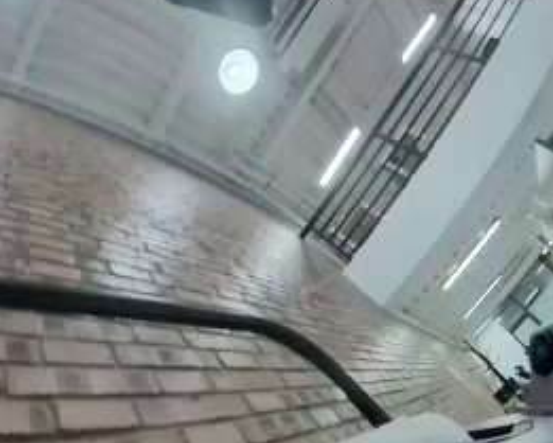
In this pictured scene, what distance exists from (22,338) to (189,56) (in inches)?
184.06

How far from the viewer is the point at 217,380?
1.801ft

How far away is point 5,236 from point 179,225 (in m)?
0.87

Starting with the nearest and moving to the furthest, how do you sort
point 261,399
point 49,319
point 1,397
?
1. point 1,397
2. point 49,319
3. point 261,399

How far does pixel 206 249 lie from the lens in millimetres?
1329

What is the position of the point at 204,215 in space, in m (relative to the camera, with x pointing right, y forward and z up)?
(-0.429, 1.956, 0.049)

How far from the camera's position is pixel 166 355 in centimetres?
52.3

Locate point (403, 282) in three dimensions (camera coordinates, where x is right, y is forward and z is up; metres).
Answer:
(1.343, 3.355, -0.581)

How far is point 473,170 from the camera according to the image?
3444mm

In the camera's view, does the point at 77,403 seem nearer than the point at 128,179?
Yes

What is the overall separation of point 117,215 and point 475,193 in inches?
140.67

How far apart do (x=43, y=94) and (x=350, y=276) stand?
13.207ft

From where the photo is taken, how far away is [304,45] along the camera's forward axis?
516.5 centimetres

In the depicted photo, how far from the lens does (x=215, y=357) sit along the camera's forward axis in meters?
0.62

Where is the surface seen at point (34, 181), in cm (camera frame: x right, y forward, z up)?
(-80.2, 94.4, 19.5)

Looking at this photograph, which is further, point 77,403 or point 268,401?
point 268,401

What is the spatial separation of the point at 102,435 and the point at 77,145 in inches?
81.92

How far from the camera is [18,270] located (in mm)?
483

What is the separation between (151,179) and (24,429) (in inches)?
79.56

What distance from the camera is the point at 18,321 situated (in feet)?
1.21

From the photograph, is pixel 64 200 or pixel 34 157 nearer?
pixel 64 200

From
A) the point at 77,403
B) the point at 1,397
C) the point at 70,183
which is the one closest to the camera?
the point at 1,397

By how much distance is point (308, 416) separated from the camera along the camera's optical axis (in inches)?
24.90
